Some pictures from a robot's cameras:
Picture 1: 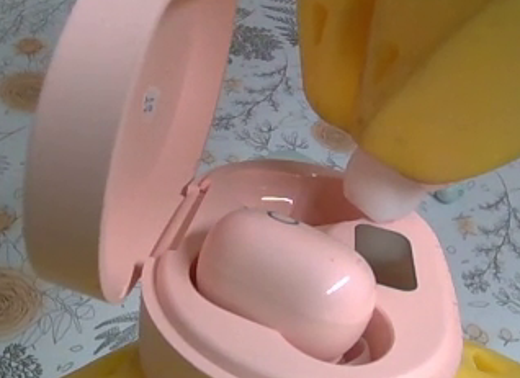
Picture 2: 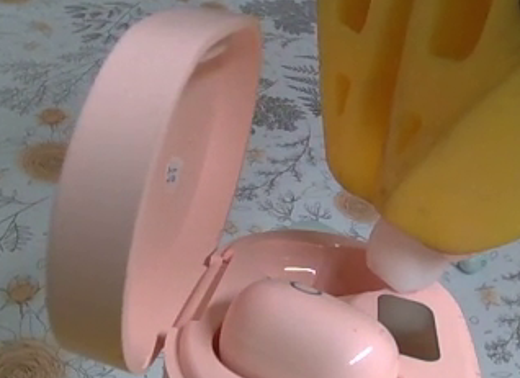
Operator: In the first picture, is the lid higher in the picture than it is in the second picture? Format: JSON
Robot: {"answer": "yes"}
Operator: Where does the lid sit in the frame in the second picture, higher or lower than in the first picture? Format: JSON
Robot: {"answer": "lower"}
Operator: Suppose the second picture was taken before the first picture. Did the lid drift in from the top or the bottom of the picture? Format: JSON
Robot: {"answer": "the bottom"}
